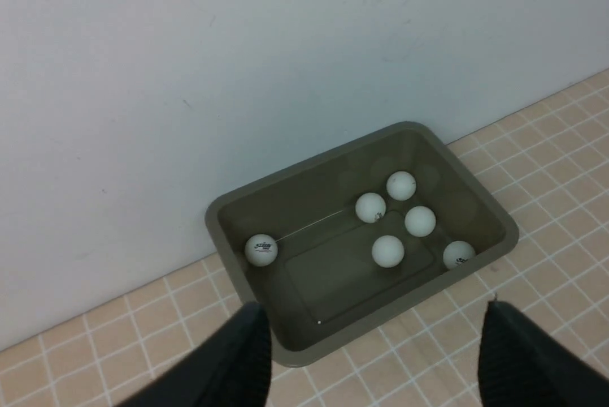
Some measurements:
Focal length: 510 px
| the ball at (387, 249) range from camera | 24.4 inches |
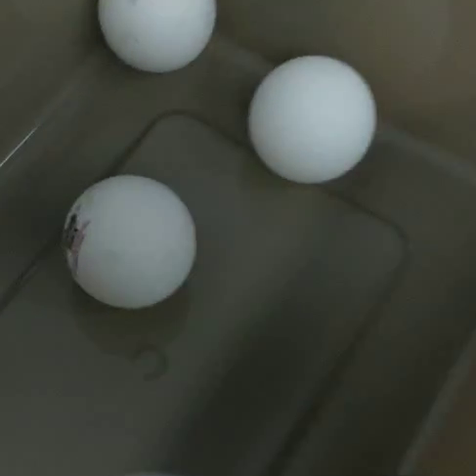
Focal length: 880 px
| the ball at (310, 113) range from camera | 10.9 inches |
